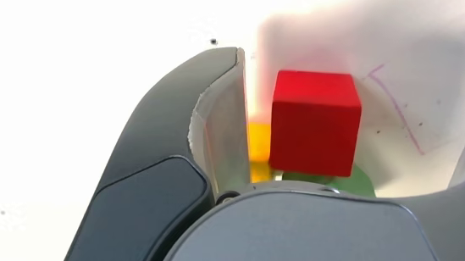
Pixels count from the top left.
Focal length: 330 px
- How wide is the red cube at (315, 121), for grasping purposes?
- To grasp the red cube at (315, 121), the gripper must open about 4.0 cm.
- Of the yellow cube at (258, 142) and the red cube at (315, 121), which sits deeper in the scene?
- Given the yellow cube at (258, 142) and the red cube at (315, 121), the farther one from the lens is the yellow cube.
